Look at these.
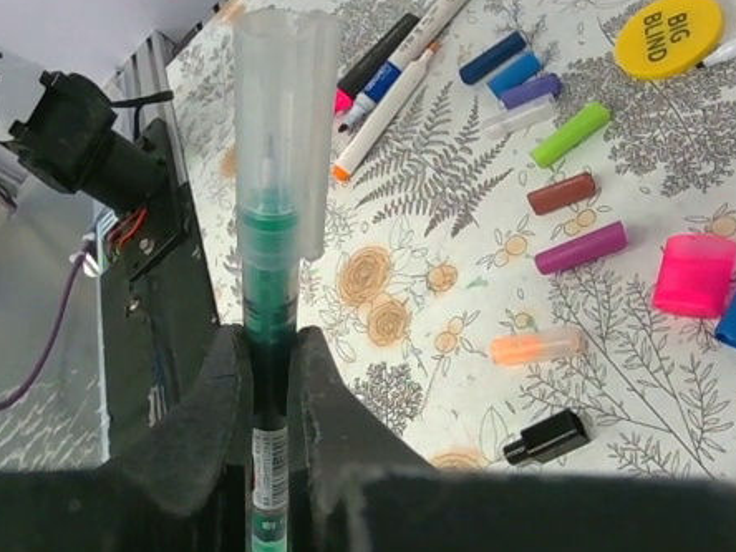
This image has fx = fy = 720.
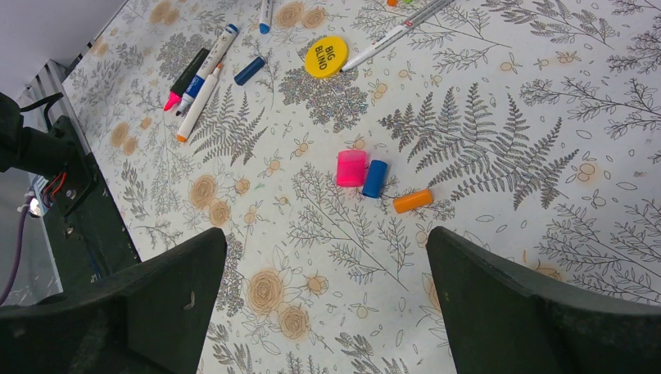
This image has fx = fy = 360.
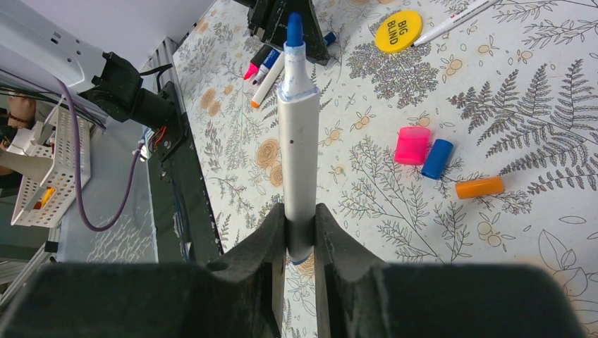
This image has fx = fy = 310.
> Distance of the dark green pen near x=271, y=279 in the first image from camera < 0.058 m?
nope
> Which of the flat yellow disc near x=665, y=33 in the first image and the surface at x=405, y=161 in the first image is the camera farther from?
surface at x=405, y=161 in the first image
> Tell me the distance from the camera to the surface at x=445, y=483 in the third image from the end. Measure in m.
0.04
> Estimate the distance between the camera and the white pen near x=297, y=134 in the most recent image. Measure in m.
0.10
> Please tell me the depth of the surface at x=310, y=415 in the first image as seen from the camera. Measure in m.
0.09
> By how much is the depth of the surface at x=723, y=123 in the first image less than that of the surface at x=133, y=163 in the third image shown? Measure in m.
0.27
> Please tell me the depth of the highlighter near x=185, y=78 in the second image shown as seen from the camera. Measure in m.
0.46
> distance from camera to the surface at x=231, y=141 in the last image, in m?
0.45
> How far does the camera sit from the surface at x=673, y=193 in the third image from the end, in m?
0.34
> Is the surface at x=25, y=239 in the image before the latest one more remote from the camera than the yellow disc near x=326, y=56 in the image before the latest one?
yep
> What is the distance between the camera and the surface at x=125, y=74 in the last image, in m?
0.50
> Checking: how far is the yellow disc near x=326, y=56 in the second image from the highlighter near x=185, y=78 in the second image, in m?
0.20
